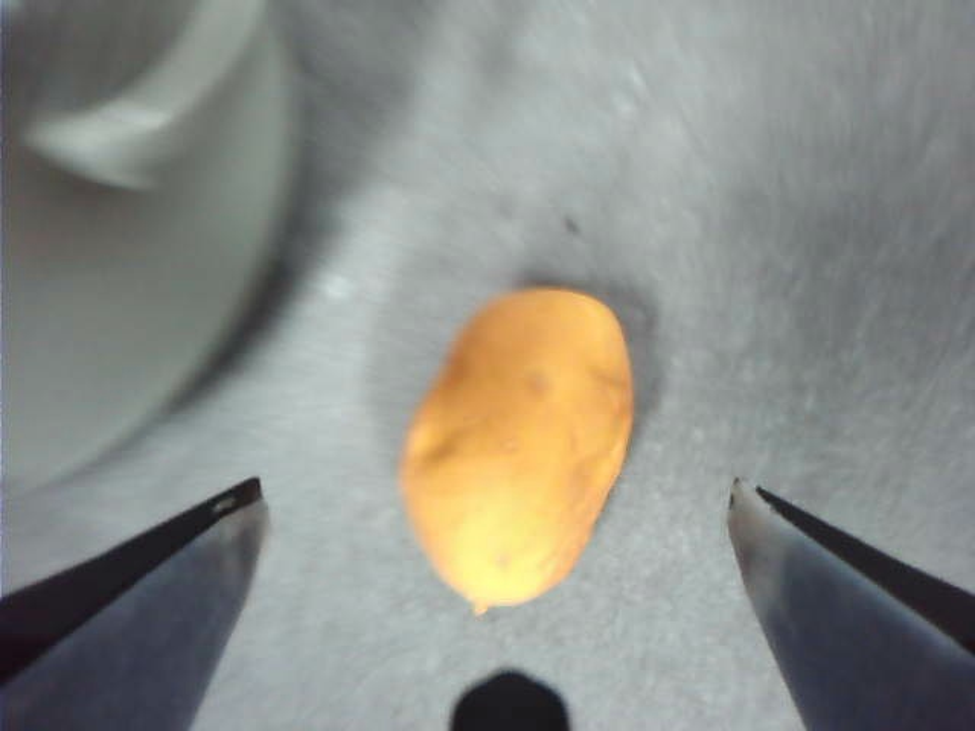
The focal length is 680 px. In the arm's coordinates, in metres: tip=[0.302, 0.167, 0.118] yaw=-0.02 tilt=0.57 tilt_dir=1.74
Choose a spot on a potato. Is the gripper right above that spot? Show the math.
Potato: pixel (520, 440)
Where the gripper would land: (518, 495)
Gap right in the picture ≈ 0.000 m
Gap up in the picture ≈ 0.014 m
Picture right, in the arm's axes = (cos(yaw), sin(yaw)) = (cos(-0.02), sin(-0.02)) = (1.000, -0.020)
Picture up, in the arm's axes = (-sin(yaw), cos(yaw)) = (0.020, 1.000)
Move = gap right * picture right + gap up * picture up = 0.000 * (1.000, -0.020) + 0.014 * (0.020, 1.000) = (0.000, 0.014) m
Goal = tip + move = (0.302, 0.167) + (0.000, 0.014) = (0.302, 0.181) m
Distance to move = sqrt(0.000^2 + 0.014^2) = 0.014 m
Lined up (within 0.02 m)? 0.014 < 0.02, so yes
